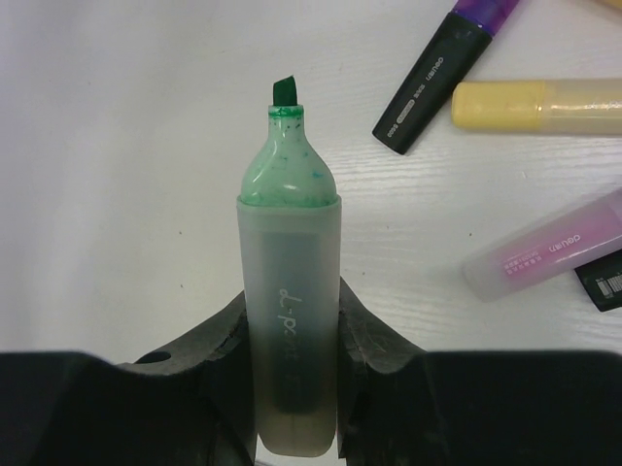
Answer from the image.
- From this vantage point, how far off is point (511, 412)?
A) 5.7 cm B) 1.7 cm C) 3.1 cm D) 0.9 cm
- C) 3.1 cm
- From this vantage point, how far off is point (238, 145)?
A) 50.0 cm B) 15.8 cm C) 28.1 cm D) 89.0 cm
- C) 28.1 cm
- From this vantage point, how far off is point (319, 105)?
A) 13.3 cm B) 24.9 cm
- B) 24.9 cm
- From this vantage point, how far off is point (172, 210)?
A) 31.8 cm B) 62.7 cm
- A) 31.8 cm
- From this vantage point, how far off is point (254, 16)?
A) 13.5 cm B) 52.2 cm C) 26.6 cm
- C) 26.6 cm
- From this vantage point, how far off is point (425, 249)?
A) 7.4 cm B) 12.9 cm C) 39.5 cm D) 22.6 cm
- D) 22.6 cm
